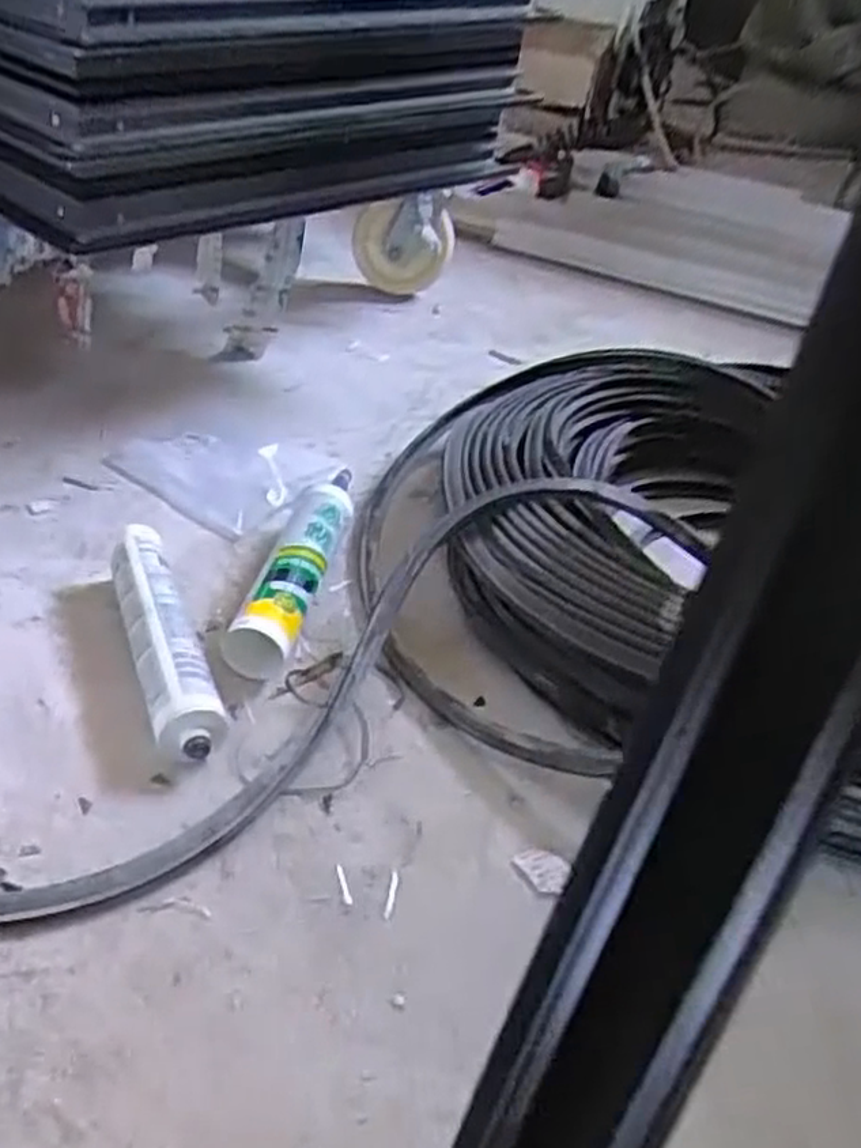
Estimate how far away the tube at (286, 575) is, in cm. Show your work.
Edges: (350, 471), (240, 676)
Actual span: about 19.7 cm
Span in pixels = sqrt((350 - 240)^2 + (676 - 471)^2) = 233 px
Focal length: about 970 px
Depth = focal length * actual span / span in pixels = 970 * 19.7 / 233 = 82.0 cm
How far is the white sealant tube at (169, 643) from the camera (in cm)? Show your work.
Edges: (119, 537), (204, 760)
Actual span: about 17.6 cm
Span in pixels = sqrt((204 - 119)^2 + (760 - 537)^2) = 239 px
Depth = focal length * actual span / span in pixels = 970 * 17.6 / 239 = 71.4 cm
